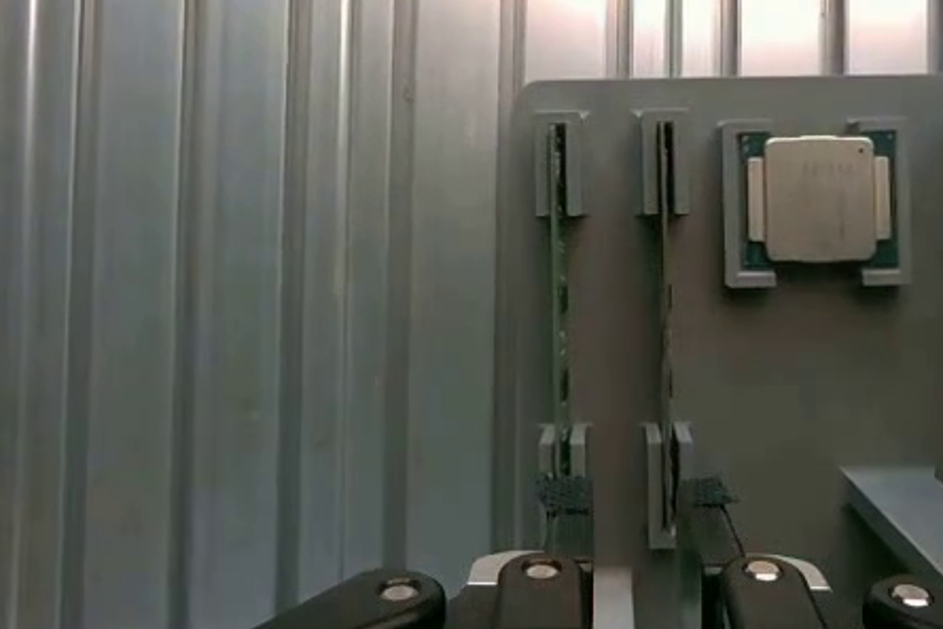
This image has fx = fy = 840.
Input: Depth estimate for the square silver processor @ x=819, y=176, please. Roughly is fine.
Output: ~29 centimeters
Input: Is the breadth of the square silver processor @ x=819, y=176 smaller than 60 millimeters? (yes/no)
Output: Yes
